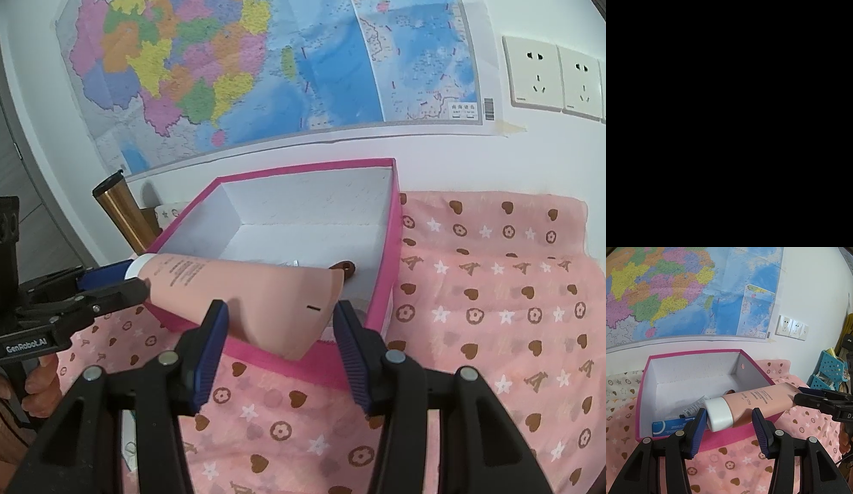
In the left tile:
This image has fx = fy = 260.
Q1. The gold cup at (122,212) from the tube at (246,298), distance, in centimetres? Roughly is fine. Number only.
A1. 50

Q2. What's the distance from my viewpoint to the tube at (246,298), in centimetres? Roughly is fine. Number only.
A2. 13

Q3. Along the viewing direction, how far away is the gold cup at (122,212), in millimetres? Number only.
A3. 462

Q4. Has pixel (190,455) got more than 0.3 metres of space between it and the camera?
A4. no

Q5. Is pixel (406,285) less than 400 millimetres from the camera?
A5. yes

